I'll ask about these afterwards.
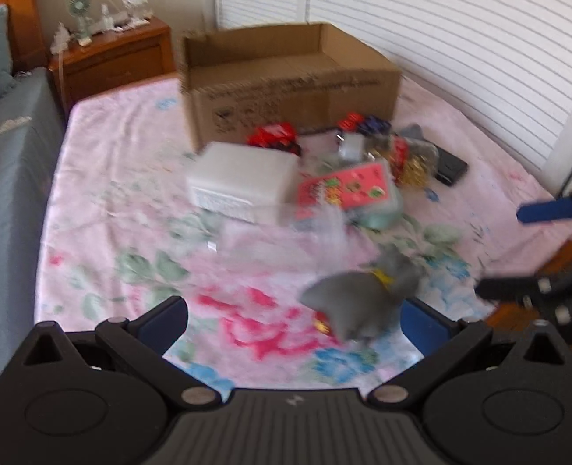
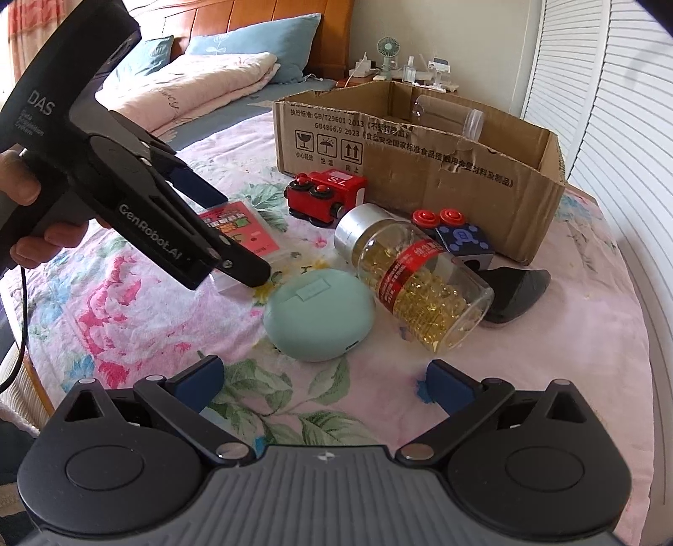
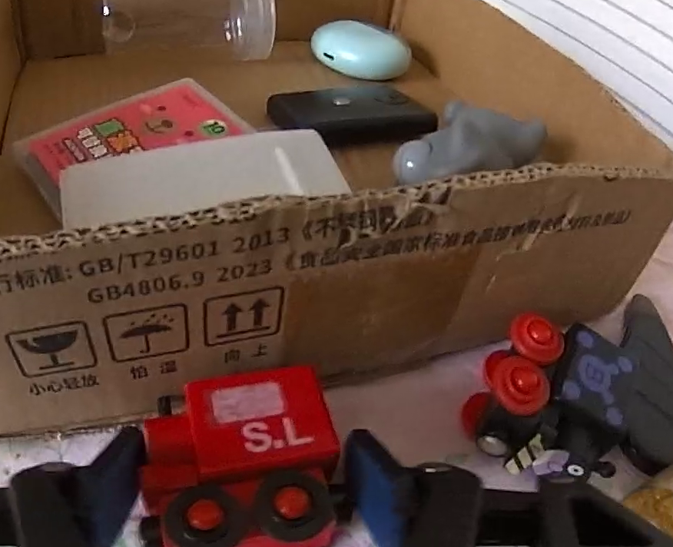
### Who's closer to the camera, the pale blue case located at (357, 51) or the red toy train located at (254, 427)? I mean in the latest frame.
The red toy train.

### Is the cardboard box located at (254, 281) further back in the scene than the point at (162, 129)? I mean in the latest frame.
No.

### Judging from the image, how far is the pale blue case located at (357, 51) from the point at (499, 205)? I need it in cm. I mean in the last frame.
Approx. 18.8cm.

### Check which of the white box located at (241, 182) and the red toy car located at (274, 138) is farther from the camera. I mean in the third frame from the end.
The red toy car.

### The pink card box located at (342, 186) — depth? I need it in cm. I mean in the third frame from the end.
Approx. 26.8cm.

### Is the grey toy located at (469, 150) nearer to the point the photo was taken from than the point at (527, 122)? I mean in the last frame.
Yes.

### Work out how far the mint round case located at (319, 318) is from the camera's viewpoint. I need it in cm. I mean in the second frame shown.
Approx. 15.0cm.

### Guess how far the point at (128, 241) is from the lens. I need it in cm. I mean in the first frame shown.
Approx. 26.2cm.

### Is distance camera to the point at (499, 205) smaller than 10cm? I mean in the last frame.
No.

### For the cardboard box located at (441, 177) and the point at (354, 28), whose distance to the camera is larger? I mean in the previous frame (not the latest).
The point at (354, 28).

